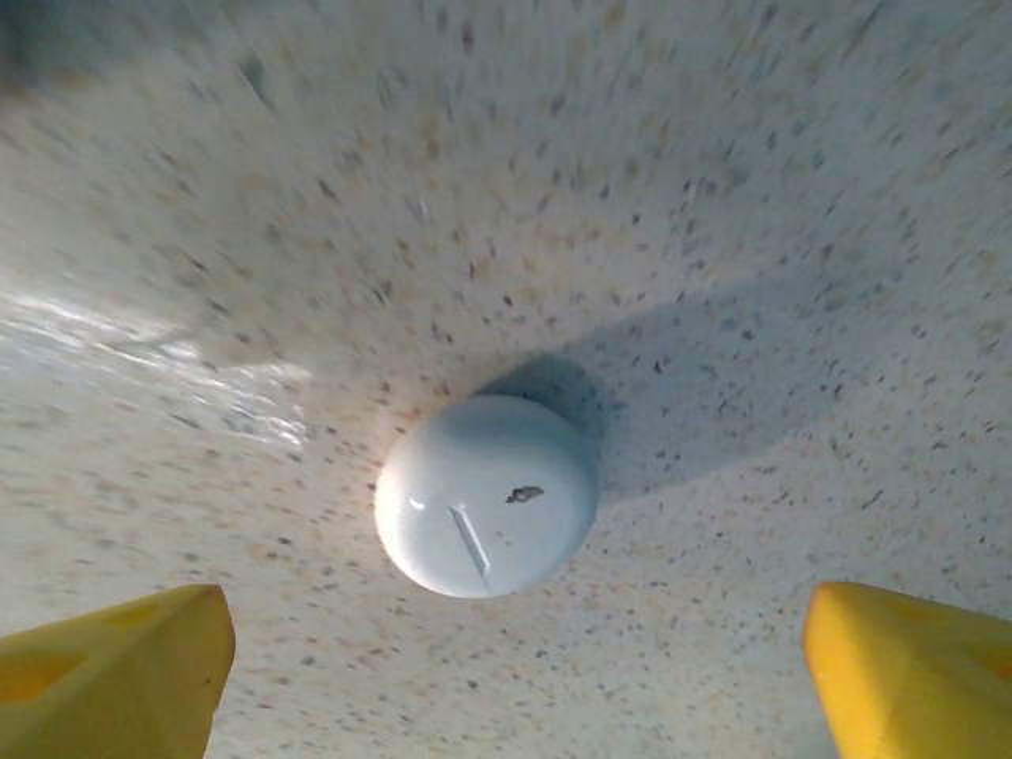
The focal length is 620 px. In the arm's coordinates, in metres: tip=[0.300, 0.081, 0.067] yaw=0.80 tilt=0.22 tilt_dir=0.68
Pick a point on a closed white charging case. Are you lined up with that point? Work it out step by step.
Closed white charging case: at (489, 495)
Where the gripper would land: (477, 480)
Offset right in the picture ≈ 0.002 m
Offset up in the picture ≈ -0.004 m
Picture right, in the arm's axes = (cos(yaw), sin(yaw)) = (cos(0.80), sin(0.80)) = (0.697, 0.717)
Picture up, in the arm's axes = (-sin(yaw), cos(yaw)) = (-0.717, 0.697)
Move = offset right * picture right + offset up * picture up = 0.002 * (0.697, 0.717) + (-0.004) * (-0.717, 0.697) = (0.004, -0.001) m
New position = tip + move = (0.300, 0.081) + (0.004, -0.001) = (0.304, 0.080) m
Length of the move = sqrt(0.004^2 + (-0.001)^2) = 0.004 m
Lined up (within 0.02 m)? 0.004 < 0.02, so yes
